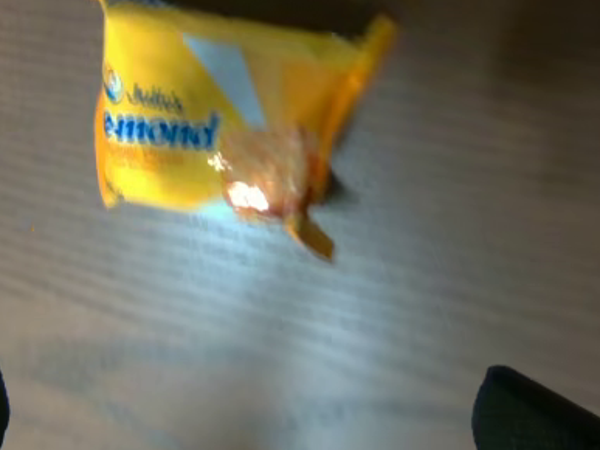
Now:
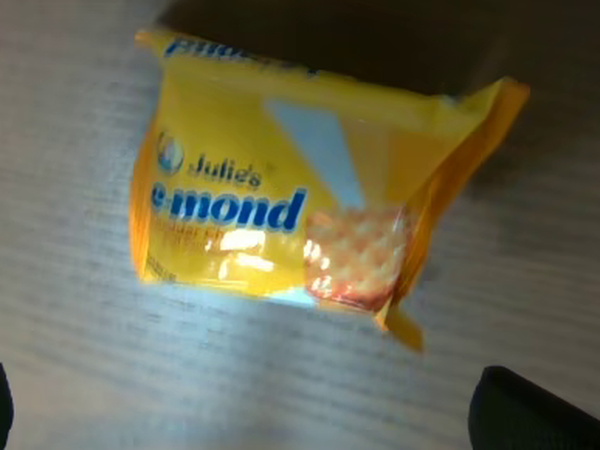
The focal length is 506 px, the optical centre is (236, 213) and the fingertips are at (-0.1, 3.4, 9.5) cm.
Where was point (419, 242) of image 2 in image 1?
[320, 162]
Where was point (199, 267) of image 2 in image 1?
[142, 184]
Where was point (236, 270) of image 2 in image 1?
[172, 186]
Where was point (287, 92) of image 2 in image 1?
[202, 31]
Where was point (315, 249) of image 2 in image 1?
[230, 165]
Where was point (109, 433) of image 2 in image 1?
[91, 357]
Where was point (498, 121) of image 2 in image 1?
[376, 53]
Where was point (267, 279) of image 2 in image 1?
[197, 194]
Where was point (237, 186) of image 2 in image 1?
[166, 112]
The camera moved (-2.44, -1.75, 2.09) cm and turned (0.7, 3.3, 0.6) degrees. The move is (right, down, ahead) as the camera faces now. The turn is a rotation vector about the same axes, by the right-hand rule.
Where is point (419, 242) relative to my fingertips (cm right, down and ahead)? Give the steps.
Same point in image 1: (320, 162)
Lens distortion: small
With the camera's turn undone = (320, 162) rotated by (-0.7, -3.3, -0.6) degrees = (290, 168)
Parallax in x = 290 - 419 = -129 px
Pixels from centre = 290 - 236 = 54 px
Depth = (focal length * move right - pixels from centre * move ahead) / parallax = (506 * (-2.44) - 54 * 2.09) / (-129) = (-1234.64 - 112.86) / (-129) = -1347.5 / (-129) = 10.4 cm
Right of the camera = (x - centre x) * depth / focal length = (419 - 236) * 10.4 / 506 = 3.8 cm
Down from the camera = (y - centre y) * depth / focal length = (242 - 213) * 10.4 / 506 = 0.6 cm
From the fingertips = (right, down, depth) - fingertips = (3.8, 0.6, 10.4) - (-0.1, 3.4, 9.5) = (3.9, -2.8, 0.9) cm
Between the fingers? no
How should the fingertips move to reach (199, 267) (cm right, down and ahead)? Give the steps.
Same point in image 1: (142, 184)
Lens distortion: small
With the camera's turn undone = (142, 184) rotated by (-0.7, -3.3, -0.6) degrees = (111, 191)
Parallax in x = 111 - 199 = -88 px
Pixels from centre = 111 - 236 = -125 px
Depth = (focal length * move right - pixels from centre * move ahead) / parallax = (506 * (-2.44) - (-125) * 2.09) / (-88) = (-1234.64 - (-261.25)) / (-88) = -973.39 / (-88) = 11.1 cm
Right of the camera = (x - centre x) * depth / focal length = (199 - 236) * 11.1 / 506 = -0.8 cm
Down from the camera = (y - centre y) * depth / focal length = (267 - 213) * 11.1 / 506 = 1.2 cm
From the fingertips = (right, down, depth) - fingertips = (-0.8, 1.2, 11.1) - (-0.1, 3.4, 9.5) = (-0.7, -2.2, 1.6) cm
Between the fingers? no
